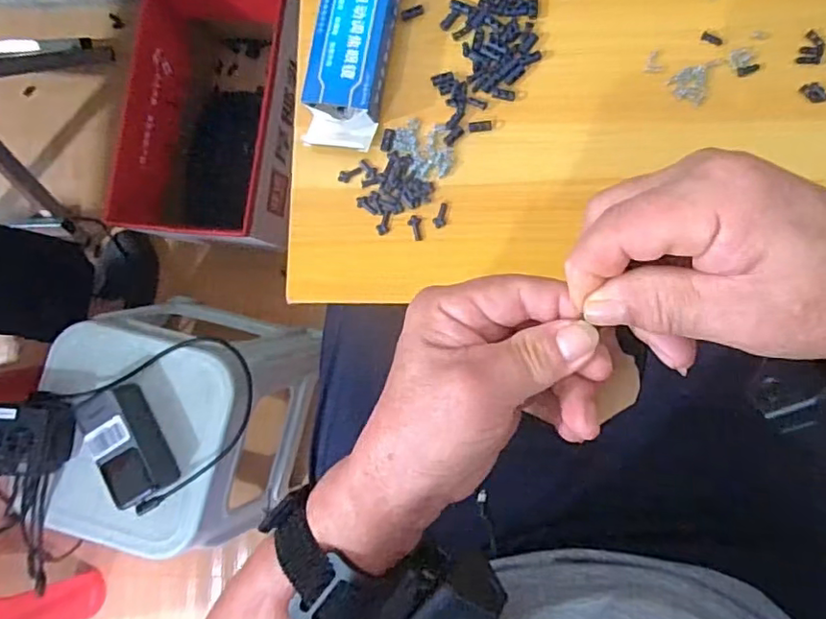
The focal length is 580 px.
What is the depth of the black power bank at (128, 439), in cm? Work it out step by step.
Opposite edges: (98, 393), (151, 496)
True span ≈ 13.4 cm
Span in pixels = √((151 − 98)² + (496 − 393)²) = 116 px
Distance = focal length × true span ÷ span in pixels = 580 × 13.4 ÷ 116 = 67.0 cm
